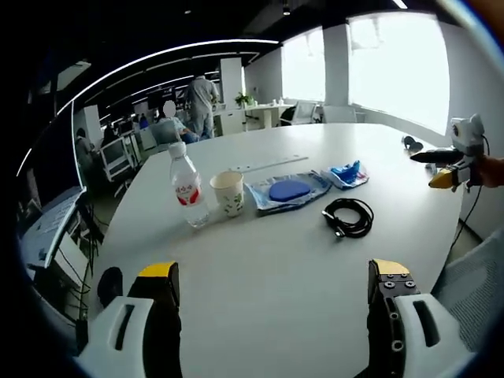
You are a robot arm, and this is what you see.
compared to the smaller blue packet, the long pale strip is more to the left in this shot.
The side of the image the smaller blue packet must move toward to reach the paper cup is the left.
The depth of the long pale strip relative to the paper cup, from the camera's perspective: farther.
